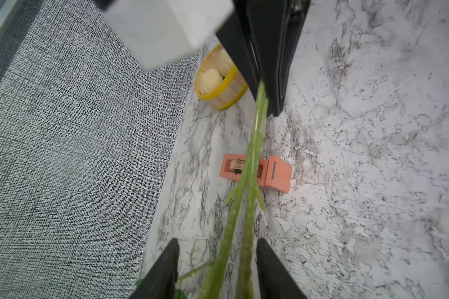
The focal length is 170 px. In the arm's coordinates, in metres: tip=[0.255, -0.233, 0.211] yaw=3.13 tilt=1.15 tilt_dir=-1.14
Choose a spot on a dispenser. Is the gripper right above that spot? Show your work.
Dispenser: pixel (277, 175)
Spot straight below the gripper: (318, 248)
Error right in the image ≈ -0.018 m
Error up in the image ≈ 0.089 m
Image right, in the arm's axes = (cos(yaw), sin(yaw)) = (cos(3.13), sin(3.13)) = (-1.000, 0.012)
Image up, in the arm's axes = (-sin(yaw), cos(yaw)) = (-0.012, -1.000)
Move = error right * image right + error up * image up = -0.018 * (-1.000, 0.012) + 0.089 * (-0.012, -1.000) = (0.017, -0.089) m
New position = tip + move = (0.255, -0.233) + (0.017, -0.089) = (0.272, -0.322) m
Distance to move = sqrt(0.017^2 + (-0.089)^2) = 0.091 m
Lined up (within 0.02 m)? 0.091 >= 0.02, so no
